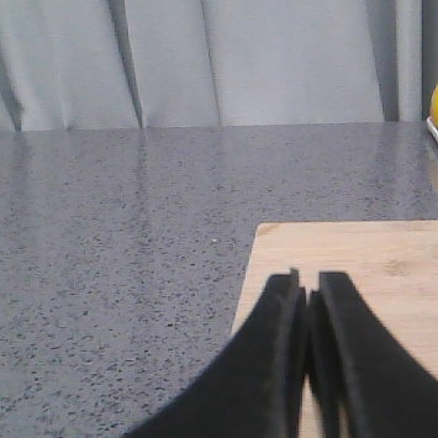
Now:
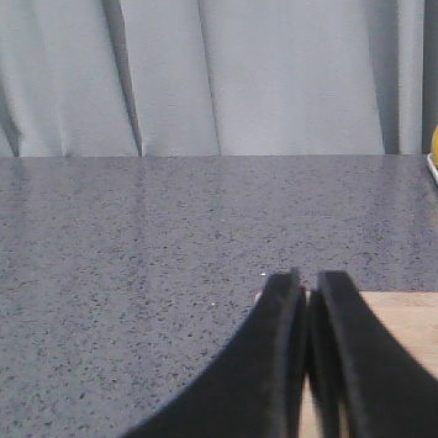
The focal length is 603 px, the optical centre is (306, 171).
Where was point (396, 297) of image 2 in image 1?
[396, 225]
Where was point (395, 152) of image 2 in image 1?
[395, 119]
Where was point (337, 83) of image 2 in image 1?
[335, 50]
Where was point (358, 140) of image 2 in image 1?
[358, 107]
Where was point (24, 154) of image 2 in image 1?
[25, 128]
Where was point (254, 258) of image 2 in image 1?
[256, 204]
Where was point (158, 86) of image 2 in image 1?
[158, 57]
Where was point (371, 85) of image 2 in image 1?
[370, 52]
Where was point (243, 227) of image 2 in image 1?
[244, 181]
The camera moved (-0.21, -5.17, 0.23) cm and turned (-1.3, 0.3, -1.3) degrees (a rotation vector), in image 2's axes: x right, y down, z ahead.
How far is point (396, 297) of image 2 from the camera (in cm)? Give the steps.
Same point in image 1: (396, 225)
Lens distortion: small
Without the rotation = (396, 225) rotated by (1.3, -0.3, 1.3) degrees = (392, 213)
Parallax in y = 213 - 297 = -84 px
Pixels from centre = 213 - 171 = 42 px
Depth = (focal length * move down - pixels from centre * move ahead) / parallax = (603 * (-5.17) - 42 * 0.23) / (-84) = (-3117.51 - 9.66) / (-84) = -3127.17 / (-84) = 37.2 cm
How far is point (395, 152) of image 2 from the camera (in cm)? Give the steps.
Same point in image 1: (395, 119)
Lens distortion: small
Without the rotation = (395, 119) rotated by (1.3, -0.3, 1.3) degrees = (393, 107)
Parallax in y = 107 - 152 = -45 px
Pixels from centre = 107 - 171 = -64 px
Depth = (focal length * move down - pixels from centre * move ahead) / parallax = (603 * (-5.17) - (-64) * 0.23) / (-45) = (-3117.51 - (-14.72)) / (-45) = -3102.79 / (-45) = 69.0 cm
